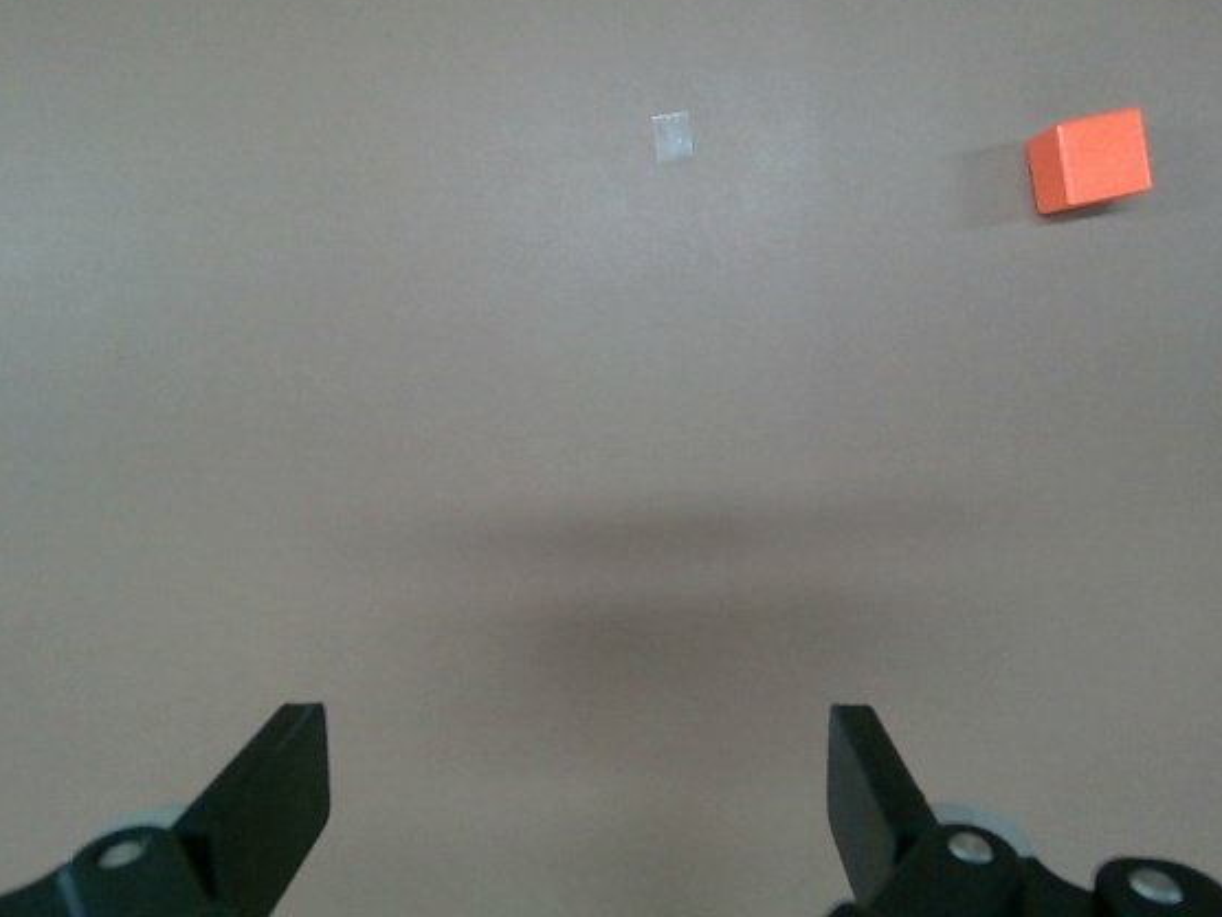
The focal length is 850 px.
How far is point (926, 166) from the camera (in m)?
0.546
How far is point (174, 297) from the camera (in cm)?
59.0
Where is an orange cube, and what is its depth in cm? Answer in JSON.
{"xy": [1084, 159], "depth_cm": 50.2}
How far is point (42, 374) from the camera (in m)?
0.602
